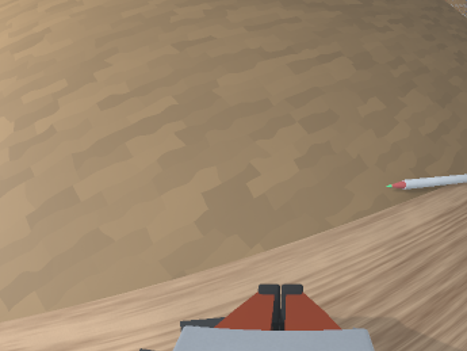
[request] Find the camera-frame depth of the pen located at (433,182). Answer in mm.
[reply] About 221 millimeters.
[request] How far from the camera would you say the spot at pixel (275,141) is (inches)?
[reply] About 8.9 inches.
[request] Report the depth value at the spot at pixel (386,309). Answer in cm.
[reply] About 16.8 centimeters.
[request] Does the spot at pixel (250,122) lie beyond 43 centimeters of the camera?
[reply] No.
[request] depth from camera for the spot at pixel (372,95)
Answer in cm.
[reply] About 27.8 centimeters.
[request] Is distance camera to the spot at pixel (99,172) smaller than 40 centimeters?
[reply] Yes.
